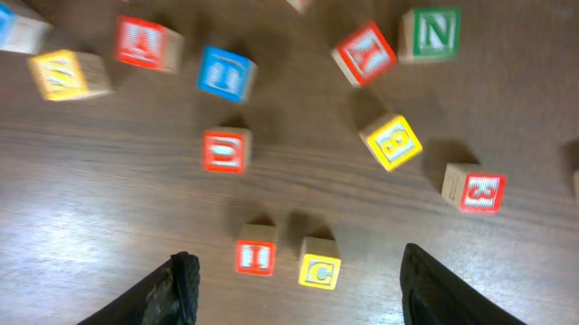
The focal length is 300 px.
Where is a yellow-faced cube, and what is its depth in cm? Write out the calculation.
Position in the image: (389, 136)
Endpoints: (372, 153), (410, 128)
Apparent span = sqrt((410 - 372)^2 + (153 - 128)^2) = 45 px
Actual span: about 3.2 cm
Distance = focal length * actual span / apparent span = 300 * 3.2 / 45 = 21.3 cm
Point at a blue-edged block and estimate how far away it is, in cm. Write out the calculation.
Position in the image: (228, 69)
Endpoints: (219, 95), (233, 53)
Apparent span = sqrt((233 - 219)^2 + (95 - 53)^2) = 44 px
Actual span: about 3.0 cm
Distance = focal length * actual span / apparent span = 300 * 3.0 / 44 = 20.5 cm
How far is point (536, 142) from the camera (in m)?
0.238
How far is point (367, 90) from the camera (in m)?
0.234
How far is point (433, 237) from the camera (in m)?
0.262
